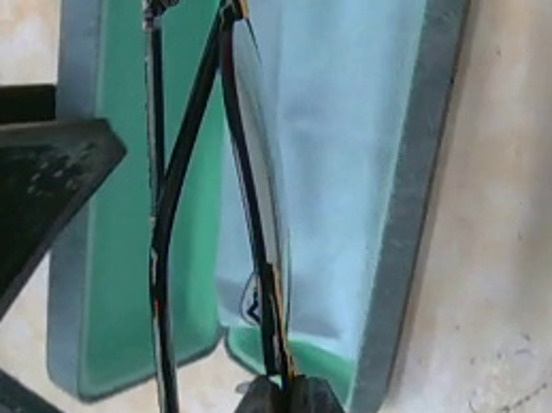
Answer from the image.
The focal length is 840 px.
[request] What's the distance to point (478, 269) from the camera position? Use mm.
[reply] Roughly 236 millimetres.
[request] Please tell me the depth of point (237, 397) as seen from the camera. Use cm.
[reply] Roughly 32.2 centimetres.
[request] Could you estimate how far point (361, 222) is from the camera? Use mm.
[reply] Roughly 258 millimetres.
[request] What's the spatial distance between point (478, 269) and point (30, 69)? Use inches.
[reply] Roughly 10.3 inches.
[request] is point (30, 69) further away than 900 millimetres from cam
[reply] No.
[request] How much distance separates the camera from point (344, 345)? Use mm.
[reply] Roughly 264 millimetres.
